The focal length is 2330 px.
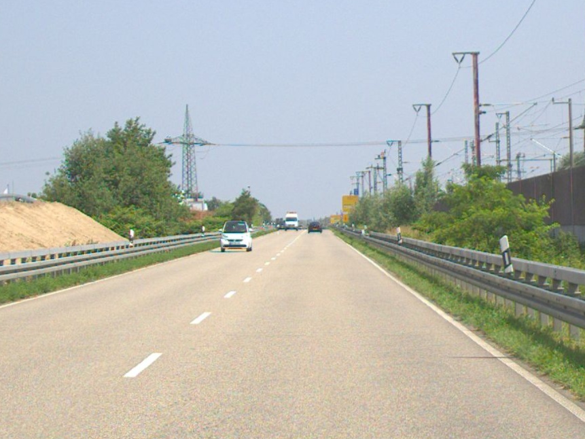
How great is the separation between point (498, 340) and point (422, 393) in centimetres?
838

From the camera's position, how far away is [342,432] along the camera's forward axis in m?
16.7

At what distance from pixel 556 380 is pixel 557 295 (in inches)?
351

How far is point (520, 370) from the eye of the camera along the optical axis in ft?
77.2

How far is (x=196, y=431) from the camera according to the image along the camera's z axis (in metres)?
16.7

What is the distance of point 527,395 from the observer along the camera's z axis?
2000 cm

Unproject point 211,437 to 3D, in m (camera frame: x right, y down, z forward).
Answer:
(-0.56, 1.50, 16.19)

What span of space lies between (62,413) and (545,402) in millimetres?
4142

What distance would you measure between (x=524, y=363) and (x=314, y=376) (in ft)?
10.2

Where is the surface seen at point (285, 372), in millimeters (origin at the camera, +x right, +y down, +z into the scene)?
(-65, 1497, 22984)

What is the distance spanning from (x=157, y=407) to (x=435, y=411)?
7.40ft

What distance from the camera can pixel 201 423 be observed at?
56.8 ft

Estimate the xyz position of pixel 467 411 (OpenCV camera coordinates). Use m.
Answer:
(1.39, 1.51, 18.38)

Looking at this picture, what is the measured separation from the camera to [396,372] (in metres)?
23.1

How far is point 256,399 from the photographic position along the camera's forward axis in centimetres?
1961

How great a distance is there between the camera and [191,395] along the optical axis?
1989cm

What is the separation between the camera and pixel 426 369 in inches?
935
